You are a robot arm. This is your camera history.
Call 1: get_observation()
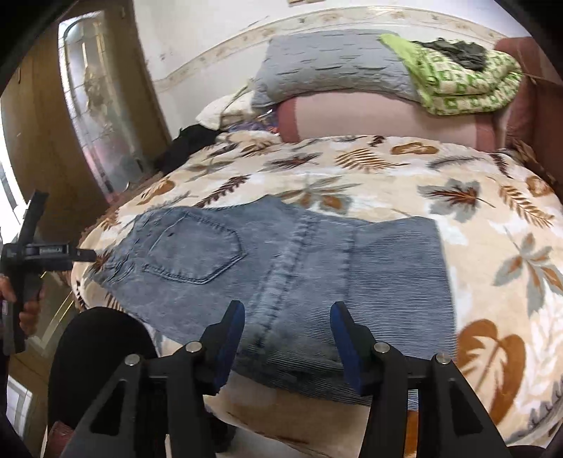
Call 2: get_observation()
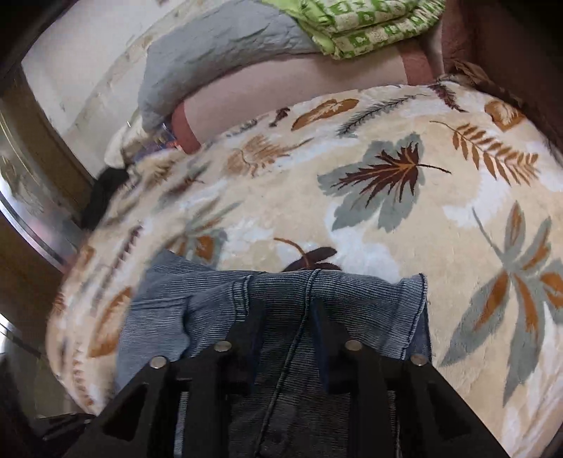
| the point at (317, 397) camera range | 4.5 inches |
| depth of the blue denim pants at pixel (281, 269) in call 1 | 8.8 inches |
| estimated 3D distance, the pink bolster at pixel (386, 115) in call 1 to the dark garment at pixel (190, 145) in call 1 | 30.7 inches |
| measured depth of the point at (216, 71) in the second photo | 16.6 inches |
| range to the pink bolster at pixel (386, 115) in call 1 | 21.0 inches |
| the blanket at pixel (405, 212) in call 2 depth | 6.7 inches |
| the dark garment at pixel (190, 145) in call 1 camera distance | 31.4 inches |
